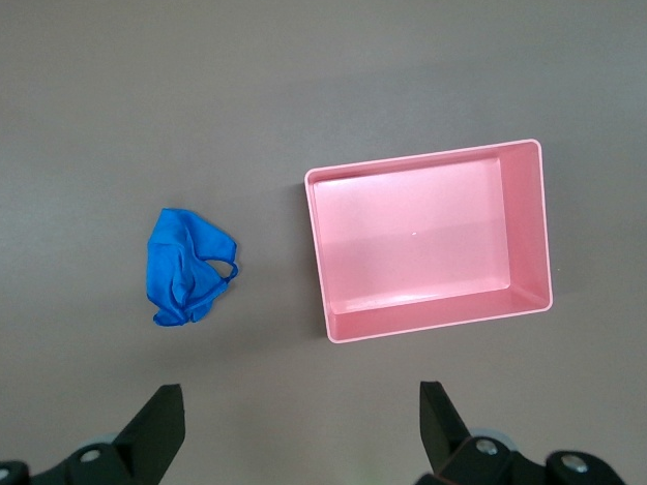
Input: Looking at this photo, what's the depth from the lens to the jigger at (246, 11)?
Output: Not in view.
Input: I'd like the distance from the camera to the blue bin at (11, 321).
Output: Blue bin not visible.
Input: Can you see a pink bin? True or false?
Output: True.
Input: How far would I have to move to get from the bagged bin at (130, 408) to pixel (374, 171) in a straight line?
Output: No bagged bin visible.
